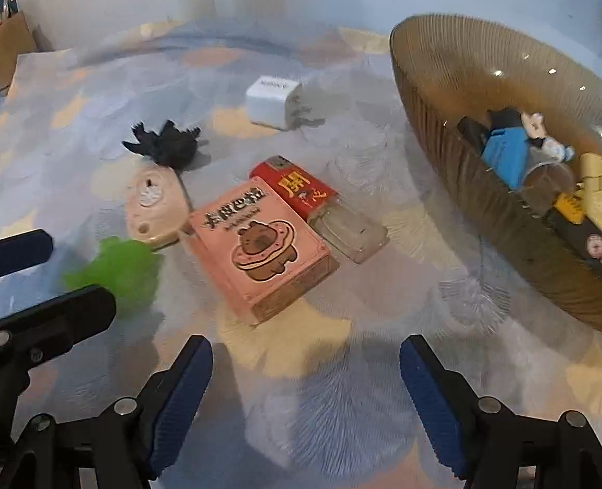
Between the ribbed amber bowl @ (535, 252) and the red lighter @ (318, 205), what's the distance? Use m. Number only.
0.096
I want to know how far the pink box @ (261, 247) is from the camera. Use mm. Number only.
127
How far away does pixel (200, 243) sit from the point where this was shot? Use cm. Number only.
13.1
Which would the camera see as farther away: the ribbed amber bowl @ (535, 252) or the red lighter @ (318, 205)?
red lighter
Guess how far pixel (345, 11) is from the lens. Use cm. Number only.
26.8
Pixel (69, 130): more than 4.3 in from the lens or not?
Yes.
